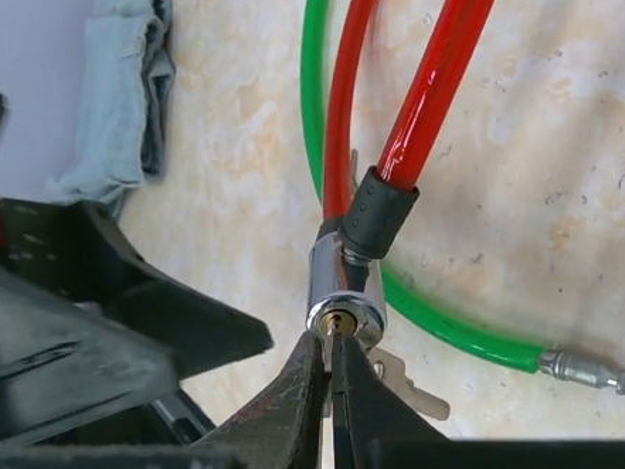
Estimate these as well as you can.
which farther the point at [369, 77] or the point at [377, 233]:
the point at [369, 77]
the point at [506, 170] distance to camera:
9.2 in
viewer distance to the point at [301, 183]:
13.8 in
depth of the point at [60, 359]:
7.1 in
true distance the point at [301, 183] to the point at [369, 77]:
3.1 in
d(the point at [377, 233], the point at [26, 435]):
5.1 in
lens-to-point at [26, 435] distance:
7.1 in
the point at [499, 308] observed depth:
9.1 in
